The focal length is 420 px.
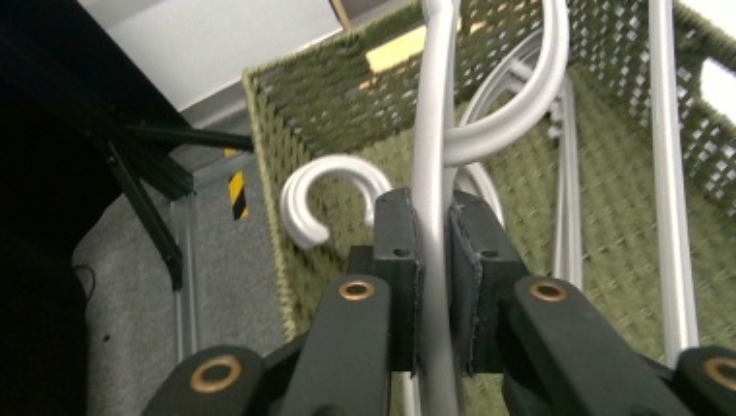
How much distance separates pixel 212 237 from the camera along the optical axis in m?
1.198

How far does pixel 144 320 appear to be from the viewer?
3.708 feet

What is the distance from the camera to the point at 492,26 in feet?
1.091

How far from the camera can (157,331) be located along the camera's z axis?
109.7cm

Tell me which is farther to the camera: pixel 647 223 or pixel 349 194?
pixel 349 194

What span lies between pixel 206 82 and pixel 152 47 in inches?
7.35

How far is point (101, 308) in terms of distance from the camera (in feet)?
3.947

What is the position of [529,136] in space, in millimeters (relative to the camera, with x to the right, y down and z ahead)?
(132, -58, 336)

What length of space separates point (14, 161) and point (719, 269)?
1351 millimetres

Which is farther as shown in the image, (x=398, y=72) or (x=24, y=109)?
(x=24, y=109)

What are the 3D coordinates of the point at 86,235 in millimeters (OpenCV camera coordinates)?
(-900, 86, 1377)

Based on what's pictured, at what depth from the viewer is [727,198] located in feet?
0.814

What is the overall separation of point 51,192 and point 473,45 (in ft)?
4.049

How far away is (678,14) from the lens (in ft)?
0.711

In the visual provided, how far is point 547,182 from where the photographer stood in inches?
12.33

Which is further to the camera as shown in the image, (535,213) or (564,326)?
(535,213)

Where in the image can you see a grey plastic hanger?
(438, 144)

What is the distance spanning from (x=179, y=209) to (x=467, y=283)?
1.352 metres
